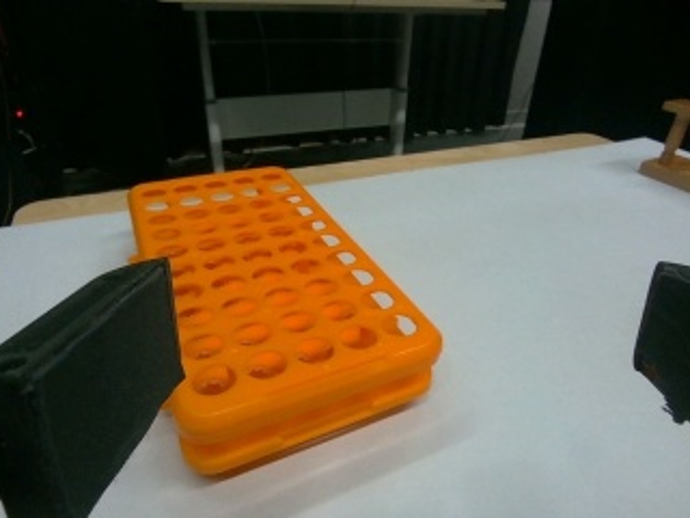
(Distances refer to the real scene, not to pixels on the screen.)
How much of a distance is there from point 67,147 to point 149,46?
0.662 meters

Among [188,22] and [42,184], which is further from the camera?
[188,22]

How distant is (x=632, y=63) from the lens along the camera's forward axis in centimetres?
120.4

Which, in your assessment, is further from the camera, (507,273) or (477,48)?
(477,48)

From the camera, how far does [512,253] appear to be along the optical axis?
1.262ft

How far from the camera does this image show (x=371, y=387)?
21.6cm

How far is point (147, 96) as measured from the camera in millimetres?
1542

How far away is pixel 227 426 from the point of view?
0.187 meters

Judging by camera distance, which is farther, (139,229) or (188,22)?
(188,22)

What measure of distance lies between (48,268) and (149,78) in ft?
4.431

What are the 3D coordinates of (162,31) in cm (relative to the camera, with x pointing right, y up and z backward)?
(-68.9, 86.3, -179.6)

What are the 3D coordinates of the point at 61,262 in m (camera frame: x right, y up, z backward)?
(-0.214, -0.003, -0.360)

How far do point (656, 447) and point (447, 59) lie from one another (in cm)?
248.0

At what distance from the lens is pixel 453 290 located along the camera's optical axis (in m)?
0.340

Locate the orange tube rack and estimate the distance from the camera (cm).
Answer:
(272,314), 23.8 cm

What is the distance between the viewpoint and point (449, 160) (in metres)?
0.624

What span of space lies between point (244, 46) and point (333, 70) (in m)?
0.395

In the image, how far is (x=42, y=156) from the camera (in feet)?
5.451
